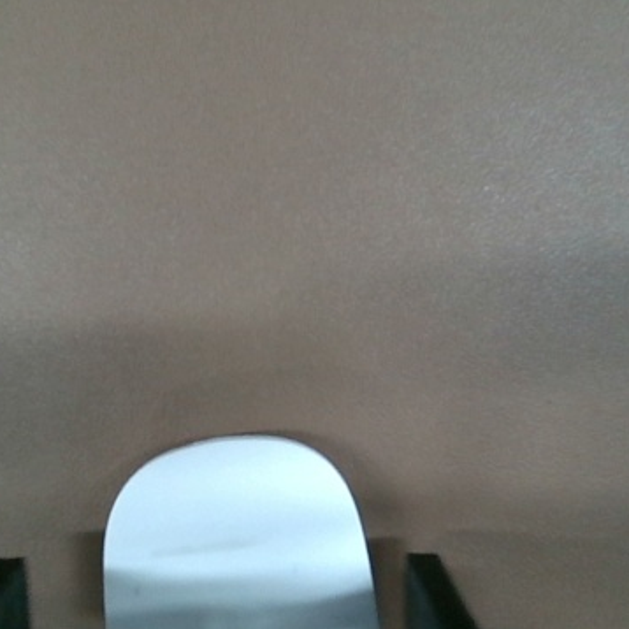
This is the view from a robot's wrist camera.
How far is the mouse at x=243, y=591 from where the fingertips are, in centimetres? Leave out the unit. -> 1.3
